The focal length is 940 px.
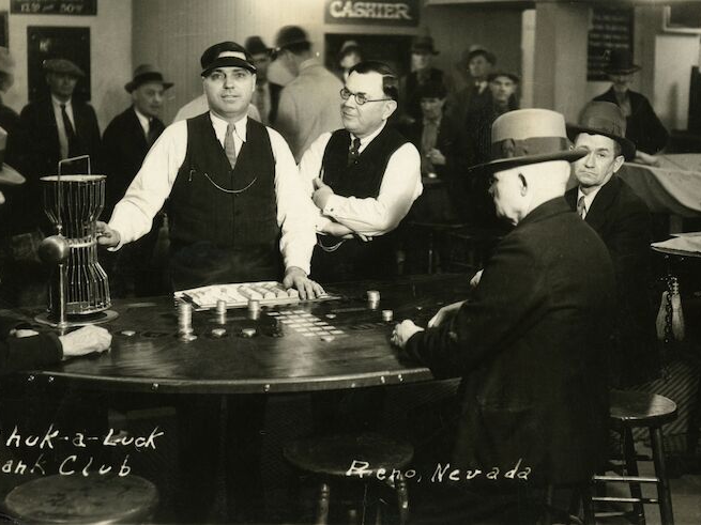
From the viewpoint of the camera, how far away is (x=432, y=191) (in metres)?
7.46

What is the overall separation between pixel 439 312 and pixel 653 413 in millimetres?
930

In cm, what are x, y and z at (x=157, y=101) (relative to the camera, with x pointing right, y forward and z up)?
(-133, 649, 111)

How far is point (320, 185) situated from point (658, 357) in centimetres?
180

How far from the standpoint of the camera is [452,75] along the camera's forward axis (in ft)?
31.0

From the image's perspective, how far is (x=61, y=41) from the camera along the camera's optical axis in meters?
6.68

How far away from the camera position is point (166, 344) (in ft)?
9.98

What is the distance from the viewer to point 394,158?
463 centimetres

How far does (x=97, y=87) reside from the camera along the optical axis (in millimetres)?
6825

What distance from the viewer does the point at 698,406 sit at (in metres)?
4.56

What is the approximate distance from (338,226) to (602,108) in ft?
4.41

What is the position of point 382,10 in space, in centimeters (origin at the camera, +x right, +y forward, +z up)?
(31, 911, 244)

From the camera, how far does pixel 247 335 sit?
315 cm

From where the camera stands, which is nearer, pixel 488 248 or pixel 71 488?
pixel 71 488

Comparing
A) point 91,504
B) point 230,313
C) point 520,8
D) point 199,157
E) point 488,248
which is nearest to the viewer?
point 91,504

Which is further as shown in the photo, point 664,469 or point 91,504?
point 664,469

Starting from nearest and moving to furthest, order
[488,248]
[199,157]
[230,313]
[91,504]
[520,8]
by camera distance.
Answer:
[91,504] → [230,313] → [199,157] → [488,248] → [520,8]

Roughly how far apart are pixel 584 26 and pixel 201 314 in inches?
202

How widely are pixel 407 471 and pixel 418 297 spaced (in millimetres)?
837

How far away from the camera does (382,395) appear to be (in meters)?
4.08

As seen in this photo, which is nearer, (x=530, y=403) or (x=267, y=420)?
(x=530, y=403)

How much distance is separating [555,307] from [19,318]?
1875mm

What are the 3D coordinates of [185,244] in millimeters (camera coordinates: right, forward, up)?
(-726, 4161, 80)
